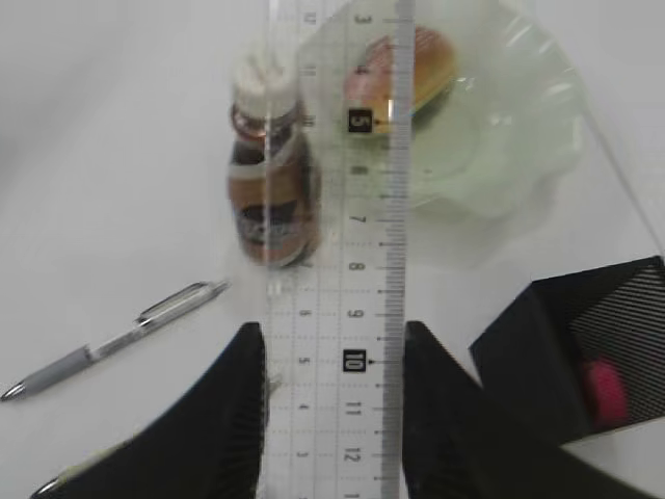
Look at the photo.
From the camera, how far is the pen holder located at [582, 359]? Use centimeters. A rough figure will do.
~33 cm
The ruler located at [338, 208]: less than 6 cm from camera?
Nope
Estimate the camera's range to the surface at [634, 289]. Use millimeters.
~274 mm
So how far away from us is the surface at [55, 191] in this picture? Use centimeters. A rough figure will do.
~39 cm
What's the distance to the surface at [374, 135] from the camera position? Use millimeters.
~107 mm
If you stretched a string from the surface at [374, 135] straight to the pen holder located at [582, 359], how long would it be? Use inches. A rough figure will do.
~11 in
